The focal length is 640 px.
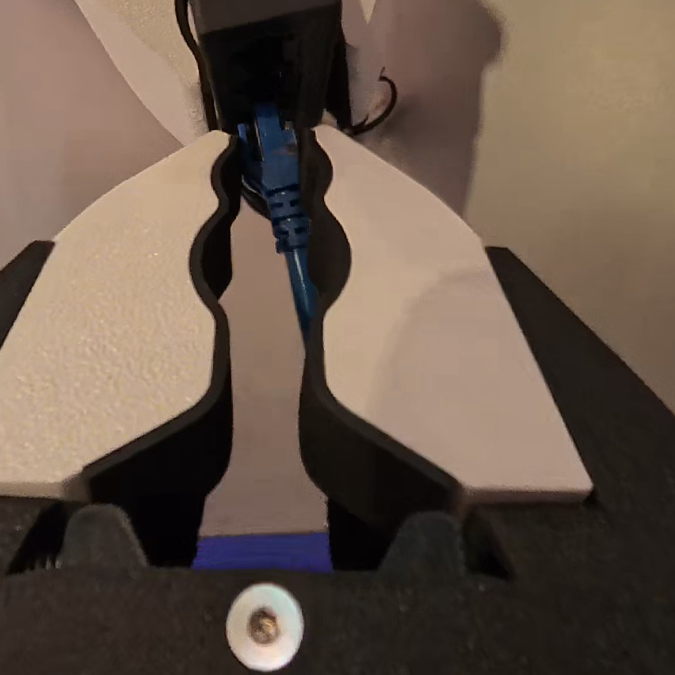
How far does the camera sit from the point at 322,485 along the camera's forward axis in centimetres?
8.3

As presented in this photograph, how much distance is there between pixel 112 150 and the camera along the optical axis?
15.31 inches

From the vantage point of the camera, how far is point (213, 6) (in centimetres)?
9.4

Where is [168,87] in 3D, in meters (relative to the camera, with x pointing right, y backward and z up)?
(-0.037, -0.127, 0.055)

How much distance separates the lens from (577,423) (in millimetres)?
78

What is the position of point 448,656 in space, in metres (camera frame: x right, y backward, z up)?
(0.008, -0.057, -0.022)

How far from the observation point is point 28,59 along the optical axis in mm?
399

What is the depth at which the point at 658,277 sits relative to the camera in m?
0.303

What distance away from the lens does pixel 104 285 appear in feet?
0.280

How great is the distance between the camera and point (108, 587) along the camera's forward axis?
56 millimetres

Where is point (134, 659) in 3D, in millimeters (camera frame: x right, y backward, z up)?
(-16, -54, -22)

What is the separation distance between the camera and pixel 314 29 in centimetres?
10.2
